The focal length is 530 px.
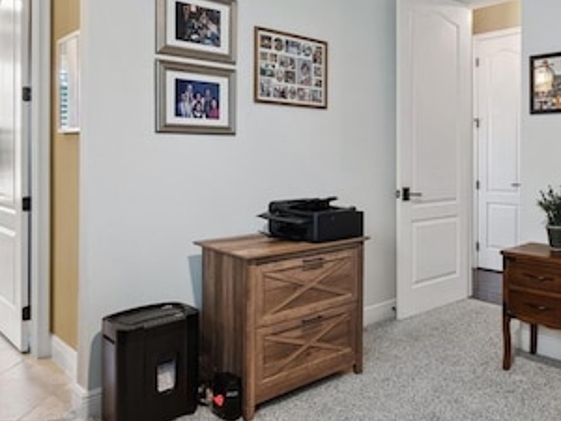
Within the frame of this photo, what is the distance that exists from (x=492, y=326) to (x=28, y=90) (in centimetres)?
345

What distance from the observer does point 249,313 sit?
2.68 meters

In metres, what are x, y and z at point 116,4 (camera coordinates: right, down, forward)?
(-0.78, -1.03, 2.77)

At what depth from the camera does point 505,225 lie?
542cm

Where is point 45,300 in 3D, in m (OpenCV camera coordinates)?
(-1.37, 0.52, 3.73)

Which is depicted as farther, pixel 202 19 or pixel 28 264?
pixel 28 264

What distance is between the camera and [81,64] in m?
2.78

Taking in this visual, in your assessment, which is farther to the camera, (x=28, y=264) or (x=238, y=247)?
(x=28, y=264)

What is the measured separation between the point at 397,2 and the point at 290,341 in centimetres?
257

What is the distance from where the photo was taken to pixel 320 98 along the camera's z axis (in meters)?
3.61

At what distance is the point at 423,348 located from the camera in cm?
345

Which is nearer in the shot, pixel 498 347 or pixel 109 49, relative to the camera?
pixel 109 49

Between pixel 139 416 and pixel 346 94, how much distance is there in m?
2.32

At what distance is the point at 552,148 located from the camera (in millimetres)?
3008

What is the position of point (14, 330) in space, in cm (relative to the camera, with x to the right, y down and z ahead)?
(-162, 73, 394)

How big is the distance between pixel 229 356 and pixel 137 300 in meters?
0.55

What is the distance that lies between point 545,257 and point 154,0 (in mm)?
2492

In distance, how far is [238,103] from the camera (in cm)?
324

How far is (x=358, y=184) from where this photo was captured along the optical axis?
12.8 ft

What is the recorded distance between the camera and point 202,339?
310 cm

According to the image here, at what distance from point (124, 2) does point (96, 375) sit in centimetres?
182
